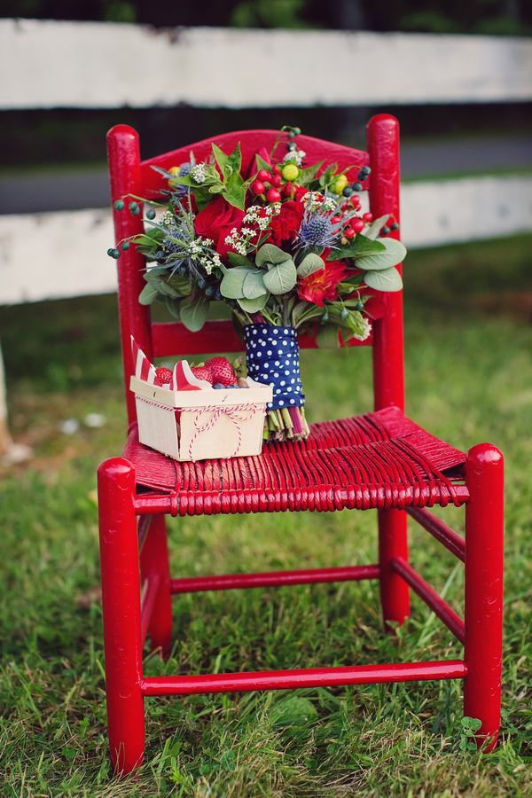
Tell me how wide the flower bouquet is. No need to be exact.
1 ft
Please tell me how long the woven chair seat located at [313, 471] is. No need to be exact.
1 ft
Tell me if the red and white twine bow would slide into a 0.4 ft opening without touching the sides.
(A) No
(B) Yes
B
